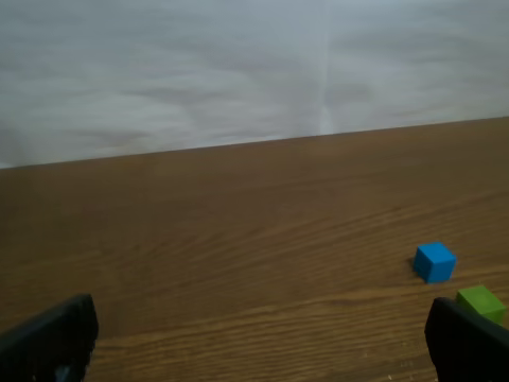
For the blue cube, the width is 4.2cm.
